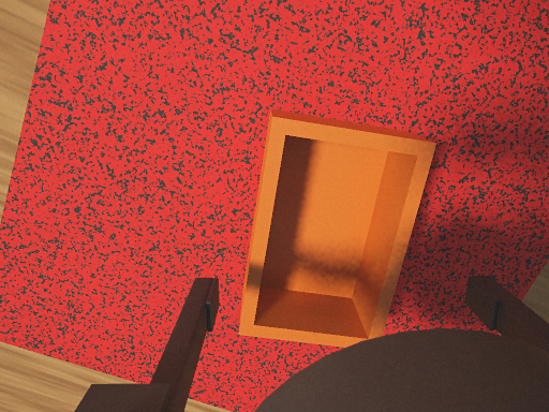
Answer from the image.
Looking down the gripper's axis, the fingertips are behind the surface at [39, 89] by 0.054 meters.
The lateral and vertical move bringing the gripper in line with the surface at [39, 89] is 0.129 meters to the left and 0.071 meters up.
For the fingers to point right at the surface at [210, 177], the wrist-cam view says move up.
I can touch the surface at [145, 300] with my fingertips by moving 0.093 meters to the left, 0.037 meters down and 0.060 meters forward.
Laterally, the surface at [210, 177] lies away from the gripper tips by 0.055 meters to the left.
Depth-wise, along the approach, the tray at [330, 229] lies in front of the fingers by 0.058 meters.
